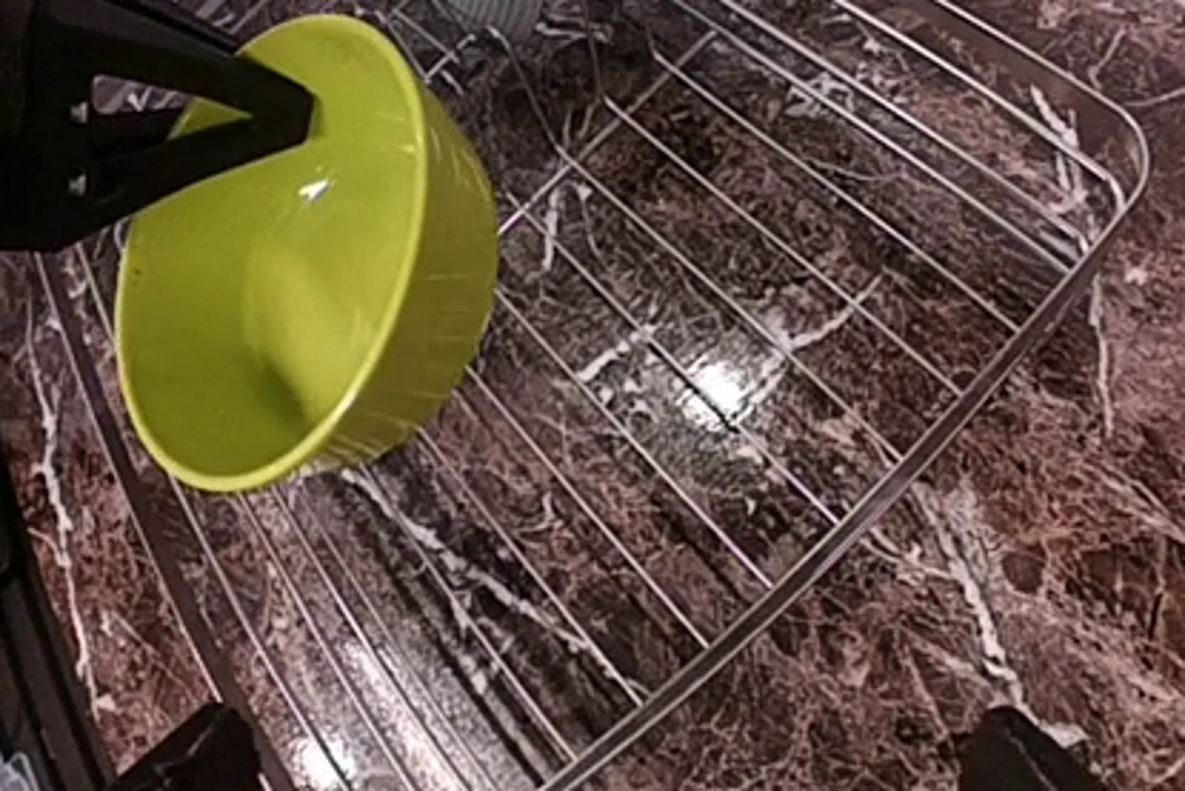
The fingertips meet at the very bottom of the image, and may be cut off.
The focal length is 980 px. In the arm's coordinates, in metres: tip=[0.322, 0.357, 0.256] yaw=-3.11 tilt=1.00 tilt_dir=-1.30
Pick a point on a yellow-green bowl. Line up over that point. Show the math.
Yellow-green bowl: pixel (306, 292)
Spot straight below the gripper: (864, 759)
Error right in the picture ≈ -0.120 m
Error up in the picture ≈ 0.122 m
Picture right, in the arm's axes = (cos(yaw), sin(yaw)) = (cos(-3.11), sin(-3.11)) = (-1.000, -0.032)
Picture up, in the arm's axes = (-sin(yaw), cos(yaw)) = (0.032, -1.000)
Move = error right * picture right + error up * picture up = -0.120 * (-1.000, -0.032) + 0.122 * (0.032, -1.000) = (0.124, -0.118) m
Goal = tip + move = (0.322, 0.357) + (0.124, -0.118) = (0.446, 0.239) m
Length of the move = sqrt(0.124^2 + (-0.118)^2) = 0.171 m
Lined up before moving (within 0.02 m)? 0.171 >= 0.02, so no
